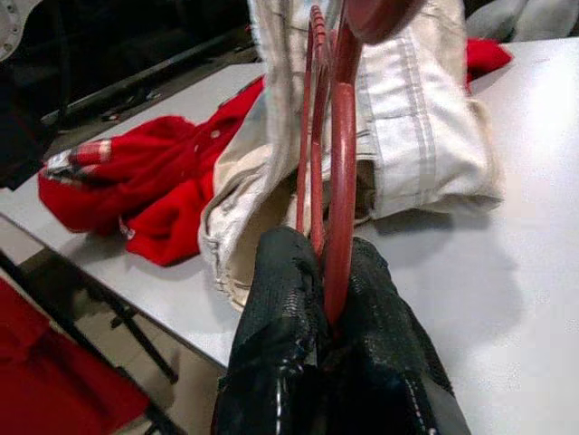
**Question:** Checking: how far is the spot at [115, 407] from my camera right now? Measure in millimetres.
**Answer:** 853 mm

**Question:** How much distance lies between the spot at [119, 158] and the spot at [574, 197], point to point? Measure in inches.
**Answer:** 17.8 in

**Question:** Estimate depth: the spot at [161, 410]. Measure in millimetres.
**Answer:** 1004 mm

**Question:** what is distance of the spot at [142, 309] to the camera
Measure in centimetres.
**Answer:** 31.6 cm

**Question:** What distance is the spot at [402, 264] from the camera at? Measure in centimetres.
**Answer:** 27.3 cm

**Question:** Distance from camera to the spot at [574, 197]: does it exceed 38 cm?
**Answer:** no

